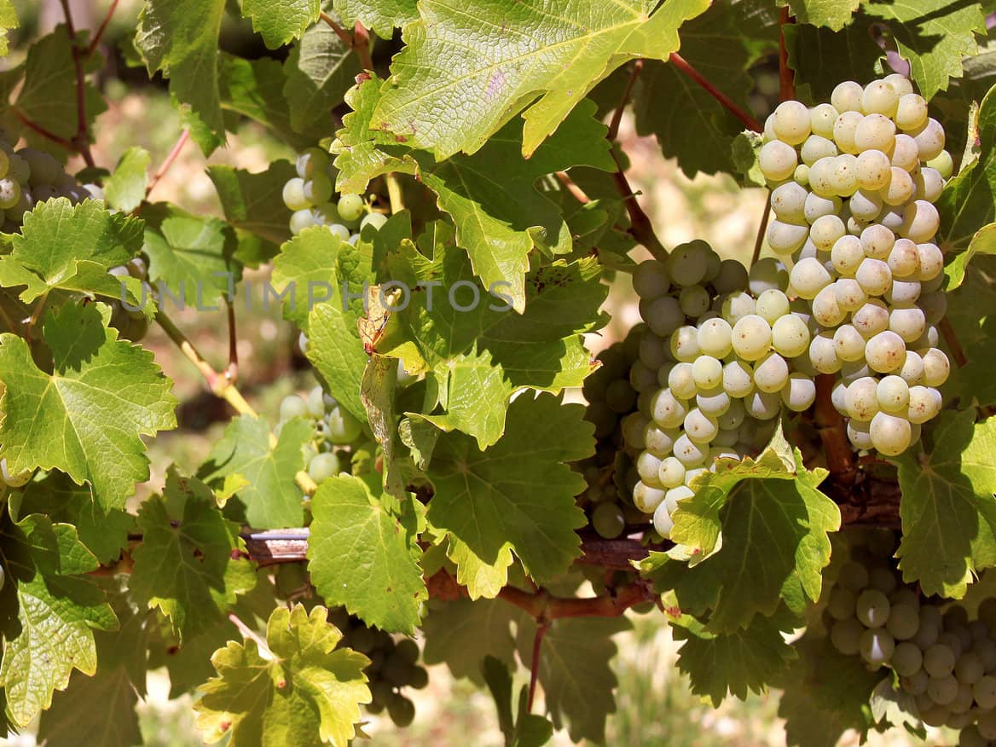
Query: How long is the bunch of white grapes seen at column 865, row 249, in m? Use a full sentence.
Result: The physical length of the bunch of white grapes seen at column 865, row 249 comes to roughly 0.122 metres.
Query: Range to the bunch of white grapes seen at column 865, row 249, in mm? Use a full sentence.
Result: Seen from the camera, the bunch of white grapes seen at column 865, row 249 lies at a depth of 591 millimetres.
